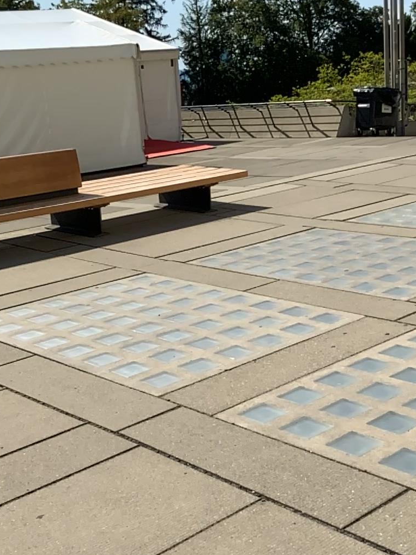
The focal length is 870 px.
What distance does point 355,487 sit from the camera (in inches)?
124

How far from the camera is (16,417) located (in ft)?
13.6

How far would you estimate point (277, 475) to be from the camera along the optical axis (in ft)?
10.9

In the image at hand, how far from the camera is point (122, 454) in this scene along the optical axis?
11.9ft

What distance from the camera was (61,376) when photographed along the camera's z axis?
4.61 m
